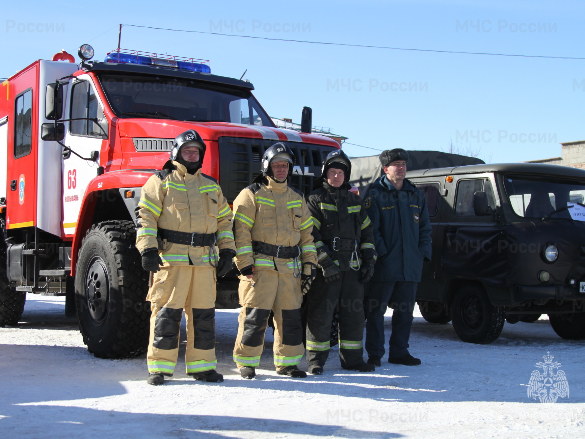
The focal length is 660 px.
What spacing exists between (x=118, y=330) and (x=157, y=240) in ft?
3.87

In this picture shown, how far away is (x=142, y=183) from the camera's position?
5.86 metres

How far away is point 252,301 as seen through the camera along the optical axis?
5.55m

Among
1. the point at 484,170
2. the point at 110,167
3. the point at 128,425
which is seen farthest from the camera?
the point at 484,170

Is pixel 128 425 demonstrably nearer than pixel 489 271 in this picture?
Yes

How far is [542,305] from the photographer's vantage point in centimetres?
788

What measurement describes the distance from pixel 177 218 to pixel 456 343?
418 cm

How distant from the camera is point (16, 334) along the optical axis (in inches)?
322

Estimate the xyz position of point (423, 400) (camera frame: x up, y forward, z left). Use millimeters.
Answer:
(-1342, 4916, -975)

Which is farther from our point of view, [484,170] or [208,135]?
[484,170]

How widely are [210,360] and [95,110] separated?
10.1 ft

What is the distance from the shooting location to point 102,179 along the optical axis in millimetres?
6239

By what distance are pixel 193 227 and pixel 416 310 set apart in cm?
756

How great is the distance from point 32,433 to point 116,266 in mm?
2173

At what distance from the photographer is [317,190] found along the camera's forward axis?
615 centimetres

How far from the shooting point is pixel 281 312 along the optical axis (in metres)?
5.66

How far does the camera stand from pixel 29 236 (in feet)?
25.8

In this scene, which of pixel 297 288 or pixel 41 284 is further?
pixel 41 284

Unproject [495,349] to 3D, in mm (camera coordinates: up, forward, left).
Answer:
(-1452, 7427, -2269)

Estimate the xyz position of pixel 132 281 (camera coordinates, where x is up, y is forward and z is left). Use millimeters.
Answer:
(-550, 5836, 1424)

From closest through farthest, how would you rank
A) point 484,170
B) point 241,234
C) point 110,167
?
point 241,234, point 110,167, point 484,170

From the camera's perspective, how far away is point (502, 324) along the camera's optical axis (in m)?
7.75

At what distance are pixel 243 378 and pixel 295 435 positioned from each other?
5.49 feet
